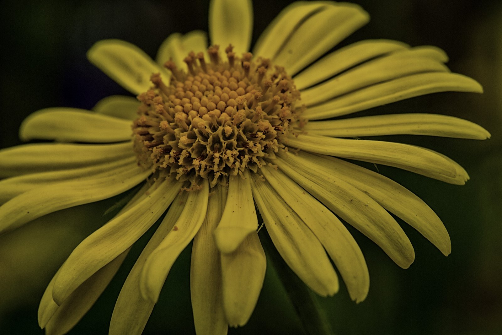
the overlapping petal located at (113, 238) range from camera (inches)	2.8
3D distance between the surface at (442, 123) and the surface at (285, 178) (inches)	0.7
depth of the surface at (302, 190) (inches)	2.8
